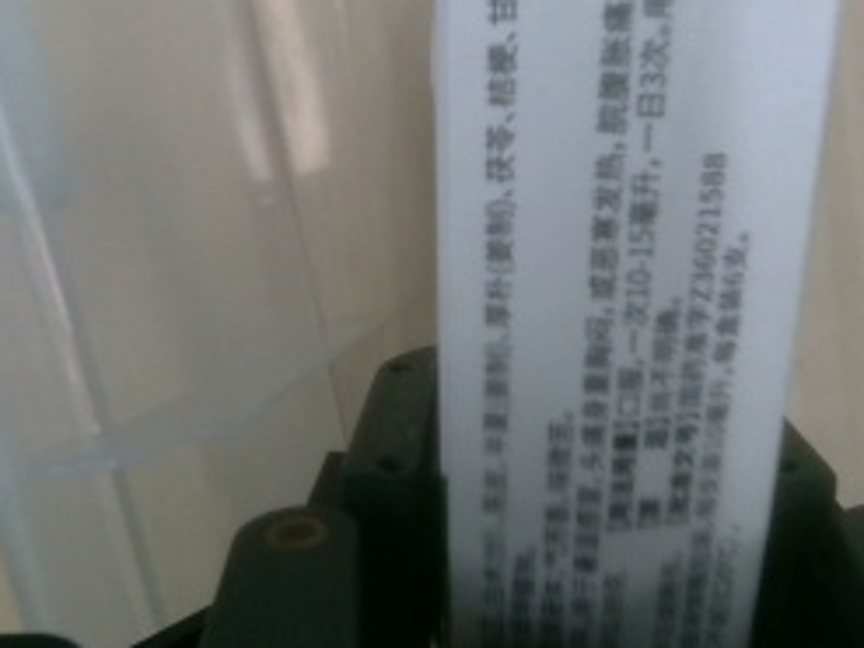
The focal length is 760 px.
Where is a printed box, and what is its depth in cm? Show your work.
Pixel: (634, 288)
Edge pixels: (438, 357), (792, 357)
Span in pixels = 792 − 438 = 354 px
Physical span ≈ 3.0 cm
Distance from the camera = focal length × physical span ÷ span in pixels = 760 × 3.0 ÷ 354 = 6.4 cm
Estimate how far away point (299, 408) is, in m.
0.18
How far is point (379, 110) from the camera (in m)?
0.16
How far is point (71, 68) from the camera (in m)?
0.16
